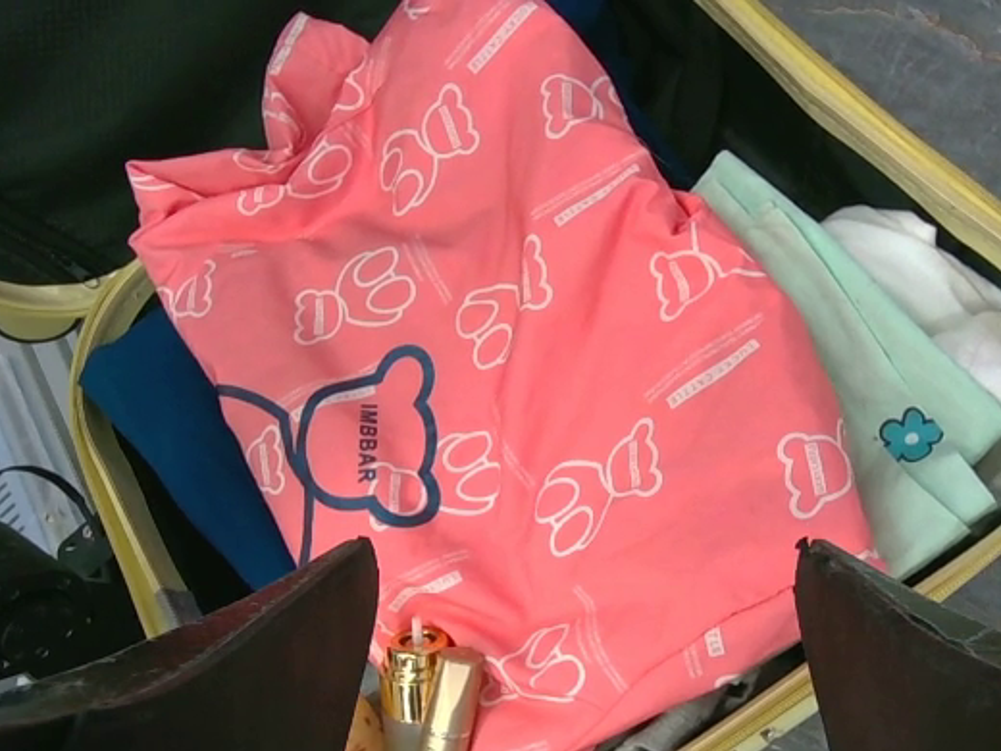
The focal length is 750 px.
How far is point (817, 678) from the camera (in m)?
0.135
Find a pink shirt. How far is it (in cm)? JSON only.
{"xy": [557, 330], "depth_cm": 32.2}
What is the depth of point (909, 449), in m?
0.300
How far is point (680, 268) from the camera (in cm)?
31.1
